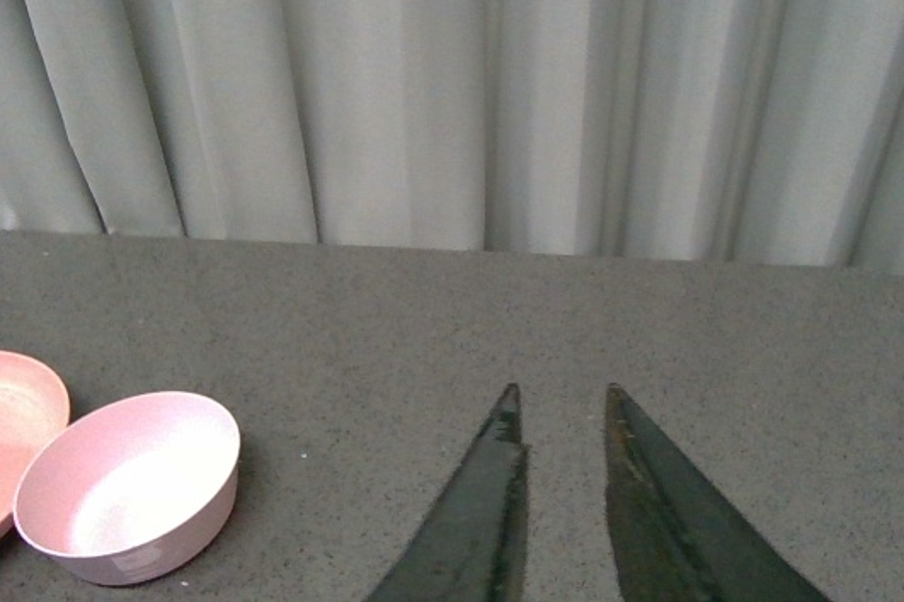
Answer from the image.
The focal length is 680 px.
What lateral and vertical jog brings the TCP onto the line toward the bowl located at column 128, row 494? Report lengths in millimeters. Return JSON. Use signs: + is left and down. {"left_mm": 241, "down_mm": 282}
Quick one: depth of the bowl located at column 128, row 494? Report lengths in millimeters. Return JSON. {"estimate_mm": 430}
